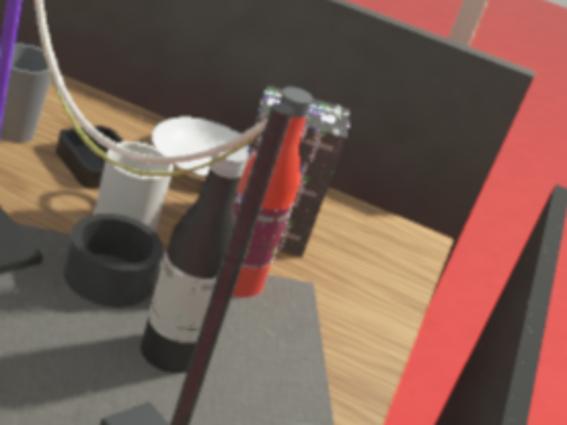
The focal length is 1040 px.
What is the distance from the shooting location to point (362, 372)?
1.067 m

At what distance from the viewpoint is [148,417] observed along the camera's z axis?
2.966ft

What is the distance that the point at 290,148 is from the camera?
103.2 centimetres

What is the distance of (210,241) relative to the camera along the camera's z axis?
90.7cm

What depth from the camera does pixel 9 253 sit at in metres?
1.032

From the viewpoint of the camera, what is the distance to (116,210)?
1.099m

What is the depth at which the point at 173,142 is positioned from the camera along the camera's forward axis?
1.325 metres
